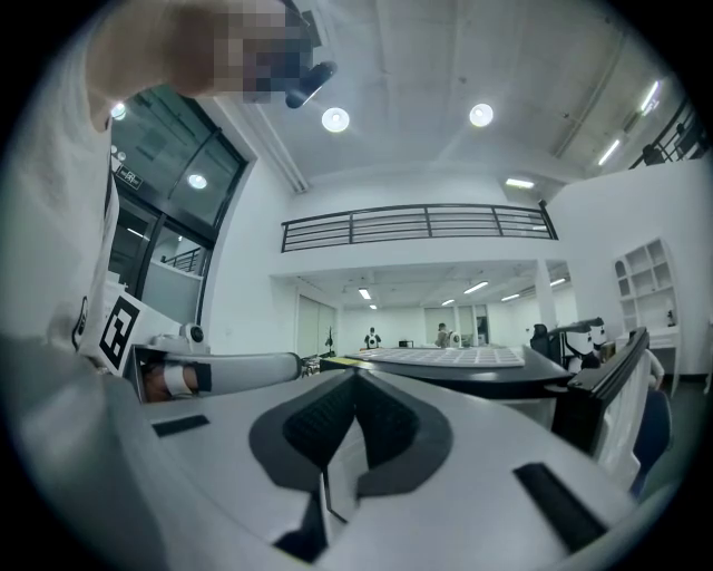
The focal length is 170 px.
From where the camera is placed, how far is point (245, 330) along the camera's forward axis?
2841 mm

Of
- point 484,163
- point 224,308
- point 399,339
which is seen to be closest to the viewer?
point 224,308

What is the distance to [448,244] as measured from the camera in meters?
3.090

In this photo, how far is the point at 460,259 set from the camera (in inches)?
117.15

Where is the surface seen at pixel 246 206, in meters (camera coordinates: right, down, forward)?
(-2.299, -1.656, 2.887)

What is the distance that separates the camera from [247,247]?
299.5 cm

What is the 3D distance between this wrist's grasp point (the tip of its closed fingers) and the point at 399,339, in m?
8.359

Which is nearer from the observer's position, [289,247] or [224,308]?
[224,308]

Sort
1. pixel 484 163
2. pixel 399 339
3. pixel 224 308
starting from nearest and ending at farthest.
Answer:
pixel 224 308
pixel 484 163
pixel 399 339

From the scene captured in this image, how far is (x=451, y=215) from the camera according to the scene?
3498mm

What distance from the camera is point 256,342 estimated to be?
10.162ft

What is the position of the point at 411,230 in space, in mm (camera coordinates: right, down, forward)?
(1169, -1269, 3533)

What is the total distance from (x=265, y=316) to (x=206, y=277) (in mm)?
1498

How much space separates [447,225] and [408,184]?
1.594 meters

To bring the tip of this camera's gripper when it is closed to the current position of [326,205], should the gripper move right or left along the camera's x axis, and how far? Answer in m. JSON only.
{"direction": "left", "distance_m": 0.838}

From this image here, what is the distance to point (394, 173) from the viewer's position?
4.160 metres

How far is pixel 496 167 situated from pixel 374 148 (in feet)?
12.150

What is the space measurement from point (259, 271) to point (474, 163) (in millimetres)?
6365

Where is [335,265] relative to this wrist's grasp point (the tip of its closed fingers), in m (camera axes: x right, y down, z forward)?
(-0.454, -0.485, 3.229)

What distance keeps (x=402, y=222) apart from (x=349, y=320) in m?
5.830

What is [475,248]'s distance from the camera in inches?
117.55

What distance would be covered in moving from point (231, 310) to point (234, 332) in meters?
0.408

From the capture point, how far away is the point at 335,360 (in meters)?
0.323

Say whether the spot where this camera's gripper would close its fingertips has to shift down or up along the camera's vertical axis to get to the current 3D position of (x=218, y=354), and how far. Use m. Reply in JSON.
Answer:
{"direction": "down", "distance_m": 1.030}

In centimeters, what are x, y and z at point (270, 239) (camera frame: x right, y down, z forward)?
(-211.8, -115.5, 366.8)

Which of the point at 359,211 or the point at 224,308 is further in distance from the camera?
the point at 359,211

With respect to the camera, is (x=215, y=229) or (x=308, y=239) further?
(x=308, y=239)
